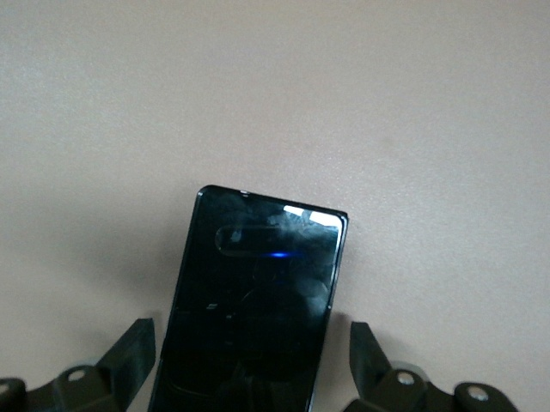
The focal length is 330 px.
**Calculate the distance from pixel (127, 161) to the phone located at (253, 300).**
Roughly 0.093m.

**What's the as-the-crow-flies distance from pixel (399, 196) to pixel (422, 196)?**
Roughly 0.011m.

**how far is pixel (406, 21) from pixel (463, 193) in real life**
Roughly 0.092m.

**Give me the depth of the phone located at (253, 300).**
Roughly 0.147m.

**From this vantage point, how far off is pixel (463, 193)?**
Roughly 0.161m.

